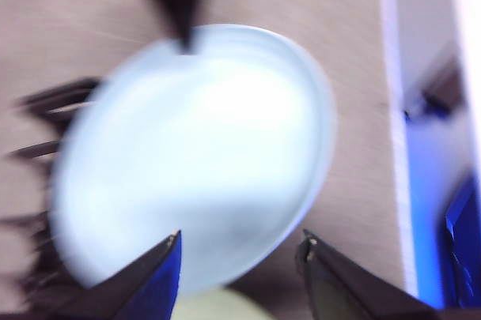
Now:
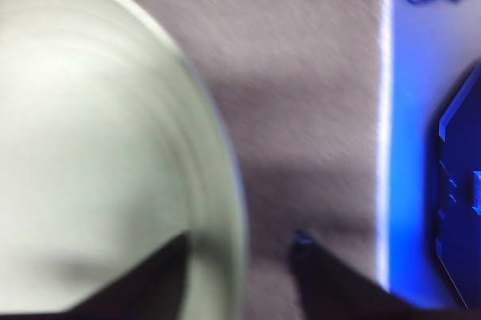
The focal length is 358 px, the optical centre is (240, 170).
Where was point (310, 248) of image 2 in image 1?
on the gripper
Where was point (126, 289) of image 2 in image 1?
on the gripper
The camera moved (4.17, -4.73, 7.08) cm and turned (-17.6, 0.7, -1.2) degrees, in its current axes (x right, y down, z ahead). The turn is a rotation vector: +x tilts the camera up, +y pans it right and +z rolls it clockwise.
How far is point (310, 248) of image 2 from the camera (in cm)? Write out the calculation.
In image 1: it moves with the camera, so can't triangulate
Depth ≈ 11.4 cm
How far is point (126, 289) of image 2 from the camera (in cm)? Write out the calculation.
In image 1: it moves with the camera, so can't triangulate
Depth ≈ 8.9 cm
